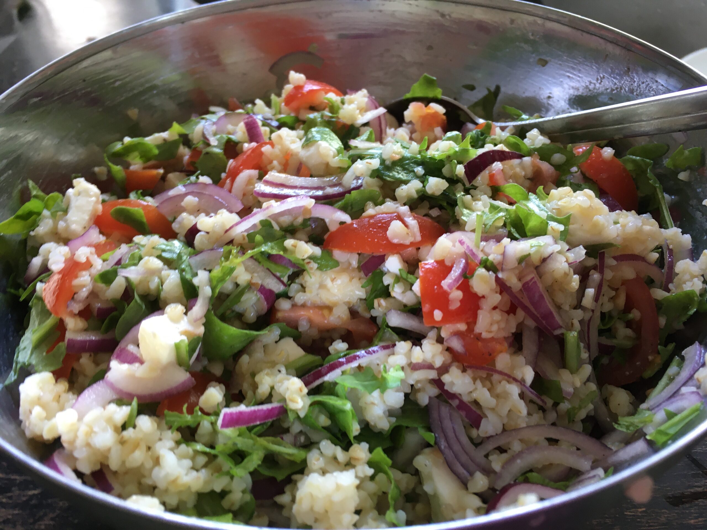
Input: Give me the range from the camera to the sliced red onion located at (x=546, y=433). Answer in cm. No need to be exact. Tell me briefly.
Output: 24 cm.
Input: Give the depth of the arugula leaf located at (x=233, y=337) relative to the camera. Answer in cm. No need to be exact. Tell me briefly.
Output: 25 cm, roughly.
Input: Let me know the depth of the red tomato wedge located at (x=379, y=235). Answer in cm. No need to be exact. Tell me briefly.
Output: 27 cm from the camera.
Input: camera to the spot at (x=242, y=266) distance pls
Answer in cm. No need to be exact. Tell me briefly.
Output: The depth is 26 cm.
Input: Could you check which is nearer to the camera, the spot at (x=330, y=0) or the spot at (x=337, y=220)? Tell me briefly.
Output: That would be the spot at (x=337, y=220).
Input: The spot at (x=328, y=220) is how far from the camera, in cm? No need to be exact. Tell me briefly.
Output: Depth: 28 cm.
